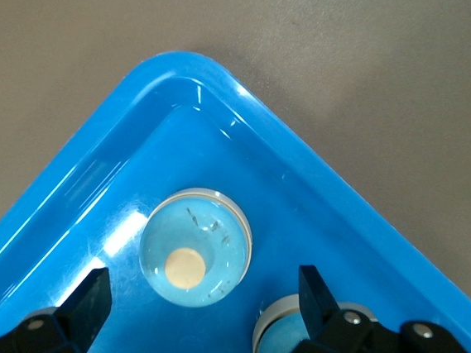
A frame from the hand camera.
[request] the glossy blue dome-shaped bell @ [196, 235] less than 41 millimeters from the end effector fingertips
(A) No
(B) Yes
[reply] (B) Yes
